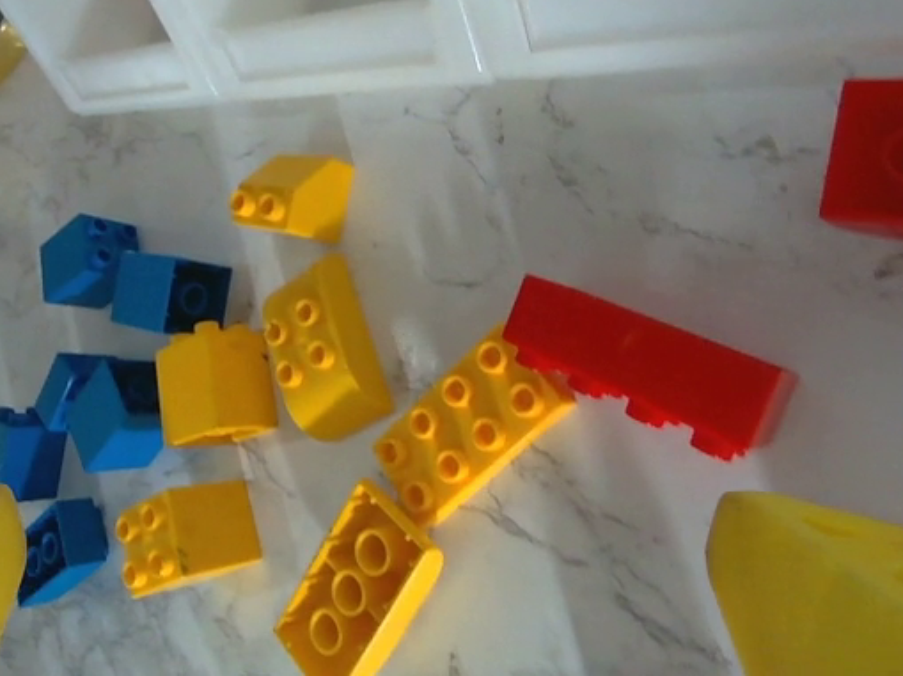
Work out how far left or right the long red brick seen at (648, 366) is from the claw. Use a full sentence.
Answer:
With respect to the gripper tips, the lateral displacement of the long red brick seen at (648, 366) is 0.066 m right.
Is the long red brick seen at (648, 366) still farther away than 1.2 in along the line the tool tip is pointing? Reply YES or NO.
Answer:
YES
